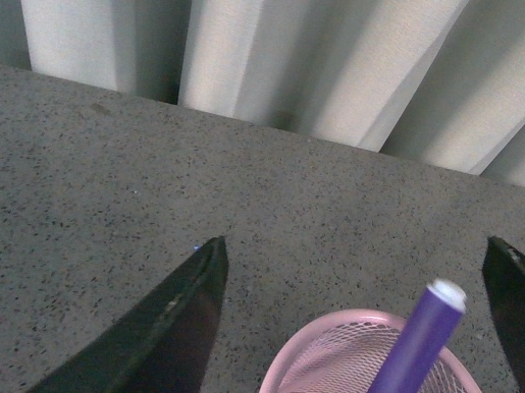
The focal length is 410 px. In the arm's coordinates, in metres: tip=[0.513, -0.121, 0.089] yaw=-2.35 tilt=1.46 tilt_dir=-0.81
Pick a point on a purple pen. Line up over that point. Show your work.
Purple pen: pixel (438, 312)
Spot straight below the gripper: (288, 356)
Error right in the picture ≈ 0.046 m
Error up in the picture ≈ 0.013 m
Picture right, in the arm's axes = (cos(yaw), sin(yaw)) = (cos(-2.35), sin(-2.35)) = (-0.703, -0.711)
Picture up, in the arm's axes = (-sin(yaw), cos(yaw)) = (0.711, -0.703)
Move = error right × picture right + error up × picture up = 0.046 × (-0.703, -0.711) + 0.013 × (0.711, -0.703) = (-0.023, -0.042) m
Goal = tip + move = (0.513, -0.121) + (-0.023, -0.042) = (0.490, -0.163) m
Length of the move = √((-0.023)² + (-0.042)²) = 0.048 m
Lined up already (within 0.02 m)? 0.048 ≥ 0.02, so no
